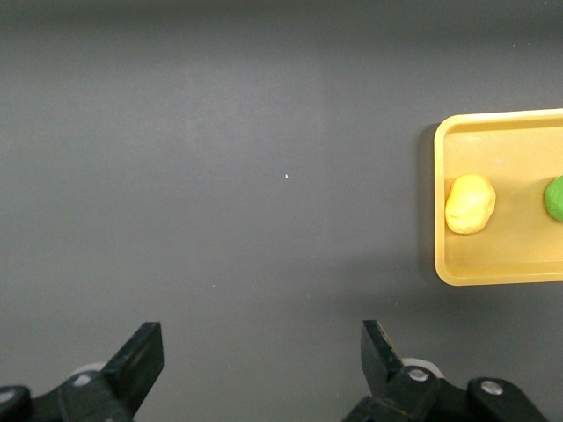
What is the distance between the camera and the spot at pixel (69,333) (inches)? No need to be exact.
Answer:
23 in
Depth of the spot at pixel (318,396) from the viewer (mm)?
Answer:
589 mm
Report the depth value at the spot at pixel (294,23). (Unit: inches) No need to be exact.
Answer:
21 in
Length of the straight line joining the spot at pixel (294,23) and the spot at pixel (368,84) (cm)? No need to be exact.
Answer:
15 cm
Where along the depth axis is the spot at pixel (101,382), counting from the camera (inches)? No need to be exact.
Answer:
4 in
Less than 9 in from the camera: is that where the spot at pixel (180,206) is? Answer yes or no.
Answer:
No
